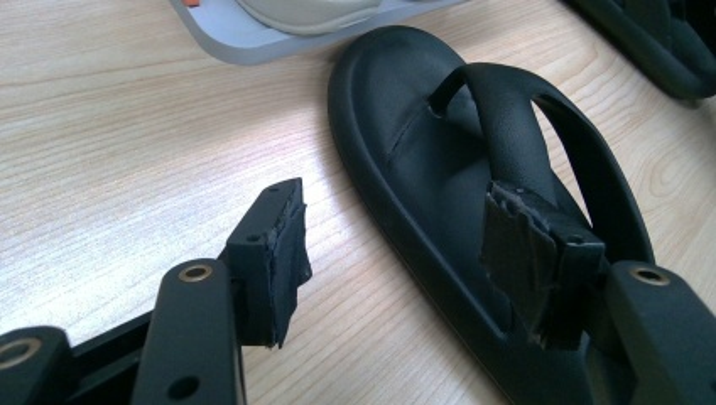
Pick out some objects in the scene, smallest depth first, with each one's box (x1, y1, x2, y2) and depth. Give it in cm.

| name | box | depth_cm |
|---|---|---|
| gray plastic tray | [171, 0, 466, 64] | 18.1 |
| black flip-flop sandal | [328, 27, 654, 403] | 19.7 |

